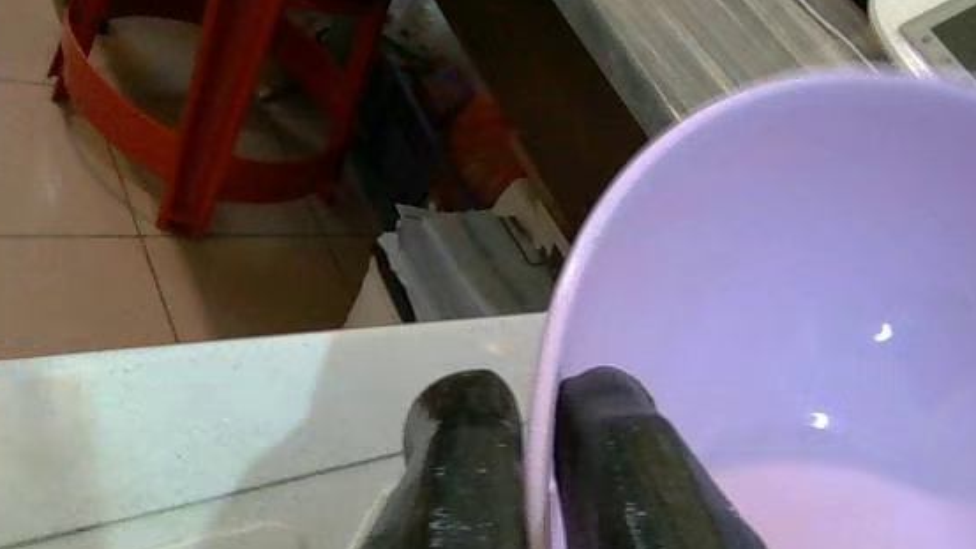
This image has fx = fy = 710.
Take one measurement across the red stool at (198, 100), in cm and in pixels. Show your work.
True span ≈ 38.1 cm
Edge pixels: (73, 100), (357, 100)
Span in pixels = 357 - 73 = 284 px
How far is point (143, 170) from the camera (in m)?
1.06
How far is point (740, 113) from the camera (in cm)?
10.4
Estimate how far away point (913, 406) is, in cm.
14.8
